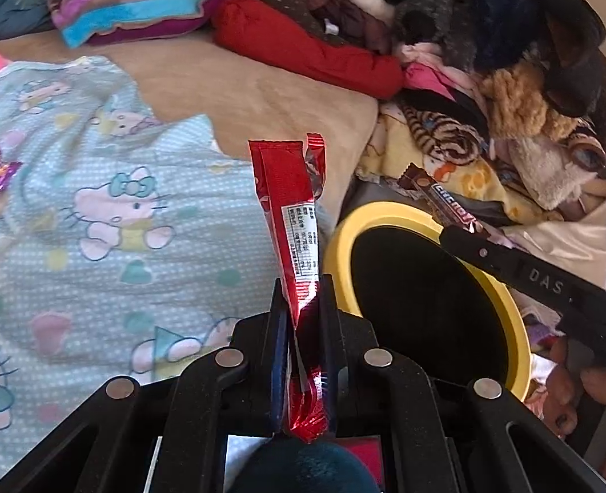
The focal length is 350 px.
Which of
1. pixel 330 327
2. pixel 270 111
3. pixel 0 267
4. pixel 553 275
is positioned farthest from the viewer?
pixel 270 111

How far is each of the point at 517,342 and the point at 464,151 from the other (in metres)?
0.609

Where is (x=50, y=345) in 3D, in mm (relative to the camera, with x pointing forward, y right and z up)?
(188, -170, -73)

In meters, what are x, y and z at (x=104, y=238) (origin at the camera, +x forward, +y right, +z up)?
(0.268, -0.170, 0.003)

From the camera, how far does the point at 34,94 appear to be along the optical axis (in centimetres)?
34.9

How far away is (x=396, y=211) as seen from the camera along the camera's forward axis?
39.4cm

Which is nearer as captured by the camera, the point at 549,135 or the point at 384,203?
the point at 384,203

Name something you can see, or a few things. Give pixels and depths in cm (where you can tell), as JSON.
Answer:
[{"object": "bar", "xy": [453, 195]}, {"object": "yellow-rimmed black bin", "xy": [517, 318], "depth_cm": 37.0}, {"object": "tan sheet", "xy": [254, 84], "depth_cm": 63.5}, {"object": "long red wrapper", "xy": [293, 215], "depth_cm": 10.3}]

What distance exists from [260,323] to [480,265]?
0.532 feet

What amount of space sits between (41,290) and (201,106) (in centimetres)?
38.5

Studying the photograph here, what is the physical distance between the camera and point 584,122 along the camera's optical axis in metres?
0.664

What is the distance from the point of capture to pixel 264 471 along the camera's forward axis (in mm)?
205

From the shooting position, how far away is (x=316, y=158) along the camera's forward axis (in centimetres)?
10.8

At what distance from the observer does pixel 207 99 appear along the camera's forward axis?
1.709 feet

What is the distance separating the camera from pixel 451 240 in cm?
22.7

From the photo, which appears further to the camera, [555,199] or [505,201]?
[505,201]

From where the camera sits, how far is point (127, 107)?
0.406 meters

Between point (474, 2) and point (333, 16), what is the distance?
0.400 meters
